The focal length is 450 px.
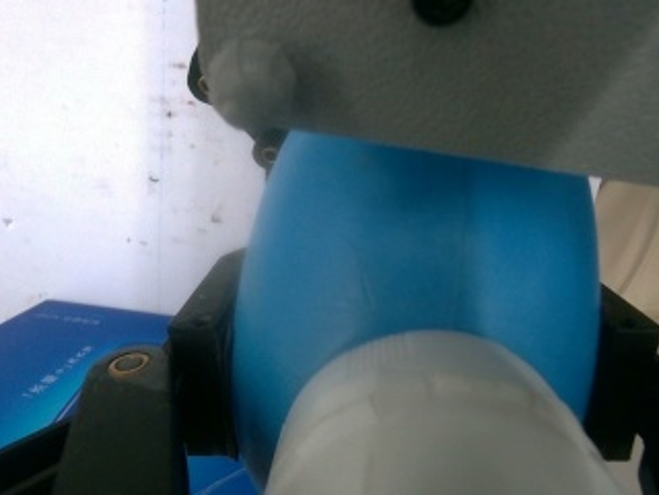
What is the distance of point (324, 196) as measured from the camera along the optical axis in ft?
0.246

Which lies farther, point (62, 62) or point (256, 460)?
point (62, 62)

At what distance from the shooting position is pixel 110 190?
1.052ft

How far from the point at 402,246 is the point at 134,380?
0.153 feet

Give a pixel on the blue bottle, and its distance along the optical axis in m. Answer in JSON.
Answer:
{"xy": [412, 279], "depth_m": 0.070}

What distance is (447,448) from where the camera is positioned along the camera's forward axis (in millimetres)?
49

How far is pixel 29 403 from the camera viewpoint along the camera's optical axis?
0.240 m

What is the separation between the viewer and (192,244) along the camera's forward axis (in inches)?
12.83

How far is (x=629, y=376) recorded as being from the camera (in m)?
0.078

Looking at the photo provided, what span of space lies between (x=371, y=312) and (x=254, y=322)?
2.1 cm

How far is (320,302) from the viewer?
0.072m

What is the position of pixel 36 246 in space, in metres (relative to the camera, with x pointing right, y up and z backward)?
(-0.216, 0.001, -0.335)

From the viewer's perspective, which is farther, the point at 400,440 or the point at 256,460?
the point at 256,460

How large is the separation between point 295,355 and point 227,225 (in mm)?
259

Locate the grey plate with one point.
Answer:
(526, 71)

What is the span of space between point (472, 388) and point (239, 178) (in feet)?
0.906

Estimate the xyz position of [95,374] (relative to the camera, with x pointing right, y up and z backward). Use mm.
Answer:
(-37, -20, -71)

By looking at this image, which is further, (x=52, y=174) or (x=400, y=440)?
(x=52, y=174)

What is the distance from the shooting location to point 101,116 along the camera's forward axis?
1.011 ft
